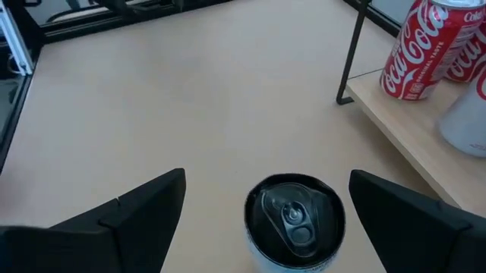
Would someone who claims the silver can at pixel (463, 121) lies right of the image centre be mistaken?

no

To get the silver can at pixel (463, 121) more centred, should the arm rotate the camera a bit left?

no

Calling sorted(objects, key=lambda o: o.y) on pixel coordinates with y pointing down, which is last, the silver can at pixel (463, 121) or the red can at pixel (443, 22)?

the silver can

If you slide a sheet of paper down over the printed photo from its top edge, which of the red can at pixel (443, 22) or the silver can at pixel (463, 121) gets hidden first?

the red can

